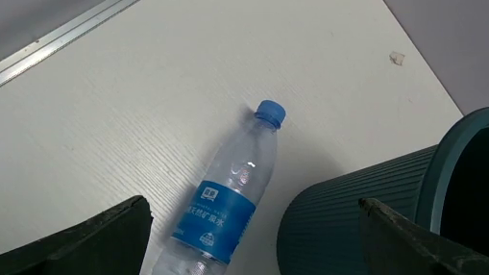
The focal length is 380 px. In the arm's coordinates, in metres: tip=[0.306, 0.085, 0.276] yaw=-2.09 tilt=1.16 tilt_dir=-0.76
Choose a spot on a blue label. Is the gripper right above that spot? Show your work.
Blue label: pixel (217, 216)
Going straight down, the gripper lands at: (133, 229)
Error right in the image: about 0.063 m
Error up in the image: about 0.011 m
Image right, in the arm's axes = (cos(yaw), sin(yaw)) = (cos(-2.09), sin(-2.09)) = (-0.496, -0.868)
Image up, in the arm's axes = (-sin(yaw), cos(yaw)) = (0.868, -0.496)
Move = error right * image right + error up * image up = 0.063 * (-0.496, -0.868) + 0.011 * (0.868, -0.496) = (-0.022, -0.060) m
Goal = tip + move = (0.306, 0.085) + (-0.022, -0.060) = (0.284, 0.025) m
Length of the move = sqrt((-0.022)^2 + (-0.060)^2) = 0.064 m
Lined up (within 0.02 m)? 0.064 >= 0.02, so no
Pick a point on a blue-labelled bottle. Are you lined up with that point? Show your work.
Blue-labelled bottle: pixel (195, 256)
Going straight down, the gripper lands at: (133, 229)
Error right in the image: about 0.047 m
Error up in the image: about -0.025 m
Image right, in the arm's axes = (cos(yaw), sin(yaw)) = (cos(-2.09), sin(-2.09)) = (-0.496, -0.868)
Image up, in the arm's axes = (-sin(yaw), cos(yaw)) = (0.868, -0.496)
Move = error right * image right + error up * image up = 0.047 * (-0.496, -0.868) + (-0.025) * (0.868, -0.496) = (-0.045, -0.028) m
Goal = tip + move = (0.306, 0.085) + (-0.045, -0.028) = (0.261, 0.057) m
Length of the move = sqrt((-0.045)^2 + (-0.028)^2) = 0.053 m
Lined up (within 0.02 m)? 0.053 >= 0.02, so no
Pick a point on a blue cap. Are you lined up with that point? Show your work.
Blue cap: pixel (270, 111)
Going straight down, the gripper lands at: (133, 229)
Error right in the image: about 0.125 m
Error up in the image: about 0.129 m
Image right, in the arm's axes = (cos(yaw), sin(yaw)) = (cos(-2.09), sin(-2.09)) = (-0.496, -0.868)
Image up, in the arm's axes = (-sin(yaw), cos(yaw)) = (0.868, -0.496)
Move = error right * image right + error up * image up = 0.125 * (-0.496, -0.868) + 0.129 * (0.868, -0.496) = (0.050, -0.172) m
Goal = tip + move = (0.306, 0.085) + (0.050, -0.172) = (0.356, -0.087) m
Length of the move = sqrt(0.050^2 + (-0.172)^2) = 0.179 m
Lined up (within 0.02 m)? 0.179 >= 0.02, so no
